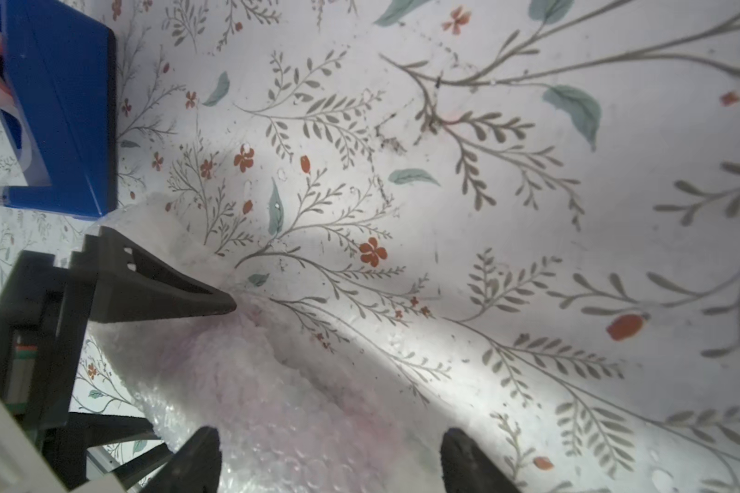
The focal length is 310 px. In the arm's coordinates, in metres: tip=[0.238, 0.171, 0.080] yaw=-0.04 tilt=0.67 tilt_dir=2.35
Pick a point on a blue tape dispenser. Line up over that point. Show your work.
Blue tape dispenser: pixel (53, 111)
Spot straight below the gripper: (402, 377)
Gap right in the image ≈ -0.255 m
Gap up in the image ≈ 0.159 m
Image right, in the arm's axes = (cos(yaw), sin(yaw)) = (cos(-0.04), sin(-0.04)) = (0.999, -0.040)
Image up, in the arm's axes = (-sin(yaw), cos(yaw)) = (0.040, 0.999)
Move = gap right * image right + gap up * image up = -0.255 * (0.999, -0.040) + 0.159 * (0.040, 0.999) = (-0.248, 0.169) m
Target = tip + move = (0.238, 0.171) + (-0.248, 0.169) = (-0.010, 0.340) m
Distance to move = sqrt((-0.248)^2 + 0.169^2) = 0.300 m
Already lined up (within 0.02 m)? 0.300 >= 0.02, so no
